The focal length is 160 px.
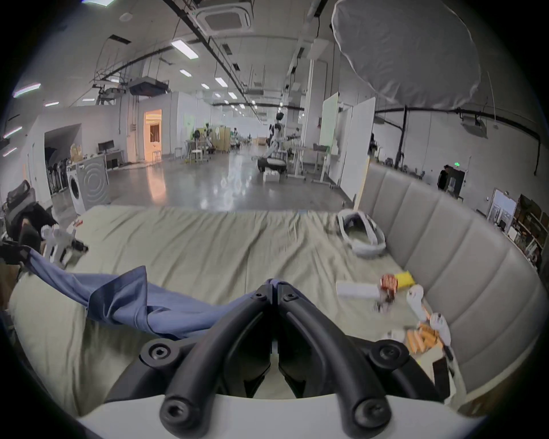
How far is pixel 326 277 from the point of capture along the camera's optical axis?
0.490m

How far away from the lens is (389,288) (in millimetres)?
420

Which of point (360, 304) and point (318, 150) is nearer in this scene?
point (360, 304)

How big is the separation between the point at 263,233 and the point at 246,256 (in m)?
0.164

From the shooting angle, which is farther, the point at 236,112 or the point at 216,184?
the point at 236,112

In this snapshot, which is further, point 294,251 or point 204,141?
point 204,141

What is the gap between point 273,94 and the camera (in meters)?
5.596

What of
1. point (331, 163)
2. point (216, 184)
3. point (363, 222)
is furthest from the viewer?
point (331, 163)

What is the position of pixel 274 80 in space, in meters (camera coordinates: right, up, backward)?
(-0.010, 5.878, -5.224)

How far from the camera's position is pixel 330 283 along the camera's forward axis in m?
0.467

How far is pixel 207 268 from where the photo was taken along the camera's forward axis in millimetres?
479

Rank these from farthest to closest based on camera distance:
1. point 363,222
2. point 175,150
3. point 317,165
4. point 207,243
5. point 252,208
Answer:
1. point 175,150
2. point 317,165
3. point 252,208
4. point 363,222
5. point 207,243

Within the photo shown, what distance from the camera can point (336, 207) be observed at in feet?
7.817

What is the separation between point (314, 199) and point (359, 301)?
2296 millimetres

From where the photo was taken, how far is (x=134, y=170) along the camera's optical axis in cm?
401.2

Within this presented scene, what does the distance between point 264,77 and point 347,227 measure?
24.670ft

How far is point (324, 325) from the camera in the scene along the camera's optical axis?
2.39 inches

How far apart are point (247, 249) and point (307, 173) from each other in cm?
397.7

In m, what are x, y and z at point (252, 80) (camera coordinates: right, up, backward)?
(-0.920, 5.928, -5.208)

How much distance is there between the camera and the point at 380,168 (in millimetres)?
679

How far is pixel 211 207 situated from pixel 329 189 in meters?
2.320

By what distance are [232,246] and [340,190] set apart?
3.122 m

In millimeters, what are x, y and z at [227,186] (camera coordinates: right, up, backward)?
(-871, 622, -2891)
